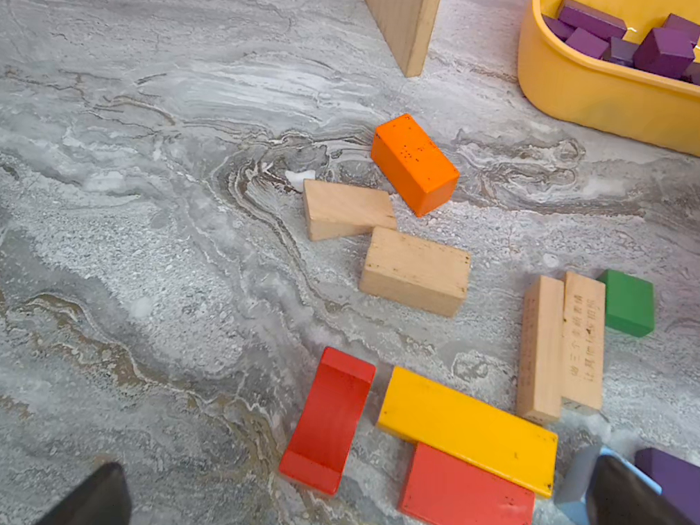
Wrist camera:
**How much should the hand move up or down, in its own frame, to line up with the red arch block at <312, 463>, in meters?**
0.102 meters down

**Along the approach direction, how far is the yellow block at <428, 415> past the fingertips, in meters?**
About 0.109 meters

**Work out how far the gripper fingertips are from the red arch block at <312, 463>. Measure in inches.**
About 5.2 inches

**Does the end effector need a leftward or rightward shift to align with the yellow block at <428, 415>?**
Right

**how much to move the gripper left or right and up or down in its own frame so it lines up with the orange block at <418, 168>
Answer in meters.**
0.038 meters right, then 0.025 meters down

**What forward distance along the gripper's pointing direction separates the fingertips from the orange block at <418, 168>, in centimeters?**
About 22.3 centimeters

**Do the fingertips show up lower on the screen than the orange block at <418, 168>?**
Yes

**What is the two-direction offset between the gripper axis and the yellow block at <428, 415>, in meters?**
0.035 meters right, then 0.106 meters down

